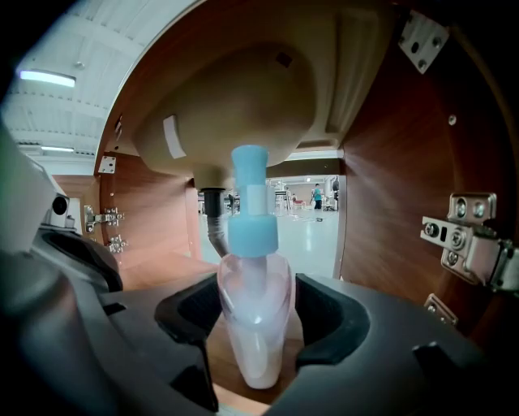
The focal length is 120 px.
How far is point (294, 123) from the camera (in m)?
0.136
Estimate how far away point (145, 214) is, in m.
0.295
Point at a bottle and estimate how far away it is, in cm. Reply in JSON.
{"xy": [255, 282], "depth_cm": 6.5}
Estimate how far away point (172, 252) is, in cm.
37.9
